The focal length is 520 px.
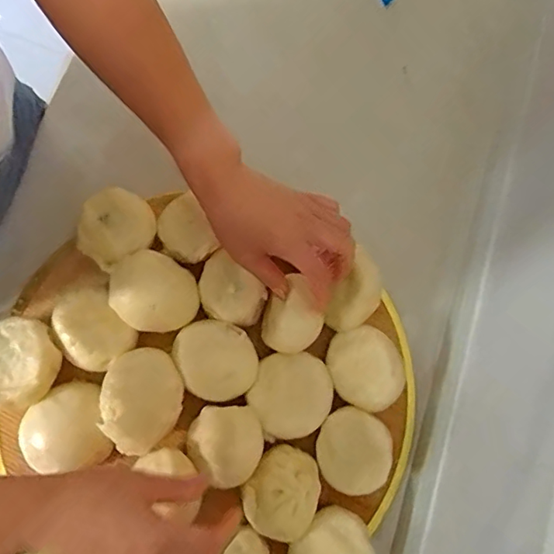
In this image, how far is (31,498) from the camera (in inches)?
13.33

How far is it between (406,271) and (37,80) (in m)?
0.46

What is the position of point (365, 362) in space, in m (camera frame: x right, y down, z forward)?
(0.083, 0.080, 0.489)

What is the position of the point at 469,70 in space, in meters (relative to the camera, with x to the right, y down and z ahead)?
(0.228, -0.244, 0.606)

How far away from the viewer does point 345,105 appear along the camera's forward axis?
2.164 ft

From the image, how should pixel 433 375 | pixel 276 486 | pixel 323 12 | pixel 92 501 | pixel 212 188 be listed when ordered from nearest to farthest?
pixel 92 501
pixel 212 188
pixel 276 486
pixel 433 375
pixel 323 12

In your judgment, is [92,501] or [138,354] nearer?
[92,501]

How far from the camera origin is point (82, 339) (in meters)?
0.47

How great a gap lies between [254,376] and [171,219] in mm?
168

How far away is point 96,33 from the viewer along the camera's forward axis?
1.252 feet

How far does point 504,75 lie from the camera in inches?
22.99

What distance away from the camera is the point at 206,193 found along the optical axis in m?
0.41

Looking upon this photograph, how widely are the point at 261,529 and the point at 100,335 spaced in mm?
221

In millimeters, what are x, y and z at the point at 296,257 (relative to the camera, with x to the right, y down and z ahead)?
(16, -16, 434)

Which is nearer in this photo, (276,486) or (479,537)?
(276,486)

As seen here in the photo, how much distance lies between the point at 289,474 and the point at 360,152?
1.327 feet

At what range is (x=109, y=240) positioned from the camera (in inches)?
19.26

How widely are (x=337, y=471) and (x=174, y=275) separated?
0.23 m

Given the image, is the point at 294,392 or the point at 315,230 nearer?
the point at 315,230

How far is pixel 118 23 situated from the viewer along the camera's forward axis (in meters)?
0.37

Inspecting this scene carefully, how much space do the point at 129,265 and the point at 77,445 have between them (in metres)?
0.16

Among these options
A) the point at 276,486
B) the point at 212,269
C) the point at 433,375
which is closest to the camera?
the point at 276,486

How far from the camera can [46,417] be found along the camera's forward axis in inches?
18.49
